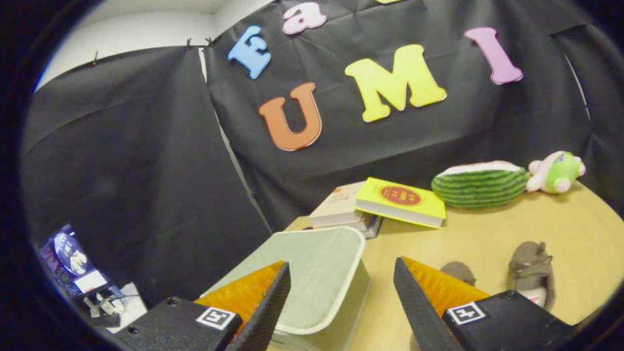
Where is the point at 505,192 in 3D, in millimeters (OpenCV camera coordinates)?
(516, 57, 399)

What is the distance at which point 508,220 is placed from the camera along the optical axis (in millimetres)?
363

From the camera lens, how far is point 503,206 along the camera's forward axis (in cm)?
43.1

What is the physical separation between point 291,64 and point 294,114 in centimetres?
28.2

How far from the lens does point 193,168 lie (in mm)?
933

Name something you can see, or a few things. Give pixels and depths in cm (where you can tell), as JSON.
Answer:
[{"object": "watermelon-slice plush", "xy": [481, 184], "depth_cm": 44.5}, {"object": "pale green storage box", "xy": [315, 291]}, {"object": "yellow book", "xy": [401, 200], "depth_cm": 57.1}, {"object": "wooden table", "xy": [505, 231], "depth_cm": 33.5}]

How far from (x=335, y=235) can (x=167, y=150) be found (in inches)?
35.07

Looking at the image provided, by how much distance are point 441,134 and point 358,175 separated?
39.6cm

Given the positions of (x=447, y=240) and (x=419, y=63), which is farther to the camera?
(x=419, y=63)

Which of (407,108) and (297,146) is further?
(297,146)

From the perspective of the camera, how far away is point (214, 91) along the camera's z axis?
1.034 metres

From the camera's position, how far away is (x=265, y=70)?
0.925 m

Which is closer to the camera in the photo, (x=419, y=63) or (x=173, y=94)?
(x=419, y=63)

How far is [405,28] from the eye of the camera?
602 mm

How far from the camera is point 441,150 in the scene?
0.714 m

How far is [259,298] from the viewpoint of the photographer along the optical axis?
0.093 meters

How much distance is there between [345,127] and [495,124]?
0.626 m

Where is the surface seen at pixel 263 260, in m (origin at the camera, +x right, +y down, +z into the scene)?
(-0.103, 0.195, 0.395)
